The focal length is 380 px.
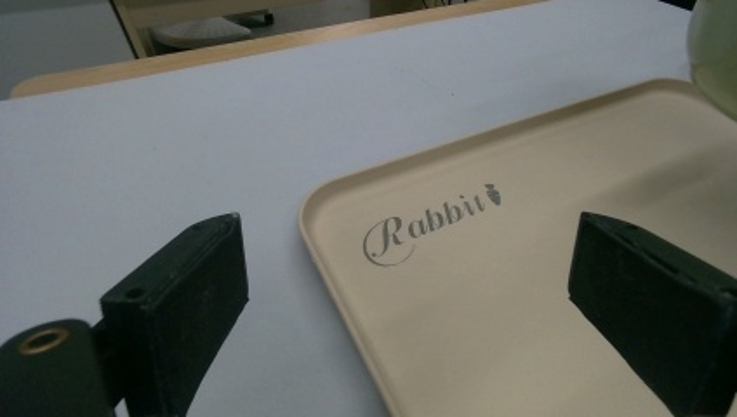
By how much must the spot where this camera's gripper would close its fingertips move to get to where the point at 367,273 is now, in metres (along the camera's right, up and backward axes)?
(-0.010, -0.028, -0.088)

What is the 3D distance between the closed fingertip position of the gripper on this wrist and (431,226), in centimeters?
11.5

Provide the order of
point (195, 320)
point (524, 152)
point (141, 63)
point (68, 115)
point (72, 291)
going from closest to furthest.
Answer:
point (195, 320) → point (72, 291) → point (524, 152) → point (68, 115) → point (141, 63)

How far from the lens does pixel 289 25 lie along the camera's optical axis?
6.015 feet

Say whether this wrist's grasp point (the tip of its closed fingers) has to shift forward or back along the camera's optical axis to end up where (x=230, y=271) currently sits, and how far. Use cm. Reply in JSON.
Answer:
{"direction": "back", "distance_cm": 2.3}

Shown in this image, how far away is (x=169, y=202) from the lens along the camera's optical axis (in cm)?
23.8

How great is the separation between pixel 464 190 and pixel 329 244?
0.318 feet

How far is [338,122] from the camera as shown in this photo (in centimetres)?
30.4

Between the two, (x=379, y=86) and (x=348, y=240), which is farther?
(x=379, y=86)

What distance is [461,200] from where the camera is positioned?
0.785 ft

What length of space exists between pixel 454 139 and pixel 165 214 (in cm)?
19.8

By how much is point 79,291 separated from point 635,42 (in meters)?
0.562

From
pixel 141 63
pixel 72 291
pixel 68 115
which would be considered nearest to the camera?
pixel 72 291

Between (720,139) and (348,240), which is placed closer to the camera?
(348,240)

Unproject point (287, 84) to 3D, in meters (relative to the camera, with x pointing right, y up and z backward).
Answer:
(-0.073, 0.114, -0.348)

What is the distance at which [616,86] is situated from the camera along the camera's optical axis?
0.353 meters

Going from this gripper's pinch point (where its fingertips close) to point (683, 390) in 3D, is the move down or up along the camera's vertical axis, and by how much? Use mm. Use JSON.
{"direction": "down", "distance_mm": 23}

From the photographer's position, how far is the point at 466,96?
336 mm

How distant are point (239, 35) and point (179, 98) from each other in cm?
148.9

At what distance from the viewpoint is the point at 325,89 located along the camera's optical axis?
34.1 centimetres

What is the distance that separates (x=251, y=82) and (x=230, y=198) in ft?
0.513

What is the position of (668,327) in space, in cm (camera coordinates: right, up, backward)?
(5.1, -2.0, -6.3)

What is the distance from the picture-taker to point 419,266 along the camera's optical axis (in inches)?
8.01

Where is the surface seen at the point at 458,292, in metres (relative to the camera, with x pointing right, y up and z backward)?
(0.047, -0.044, -0.192)

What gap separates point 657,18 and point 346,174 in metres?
0.513

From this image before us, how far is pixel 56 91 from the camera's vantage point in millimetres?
369

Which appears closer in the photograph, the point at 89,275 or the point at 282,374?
the point at 282,374
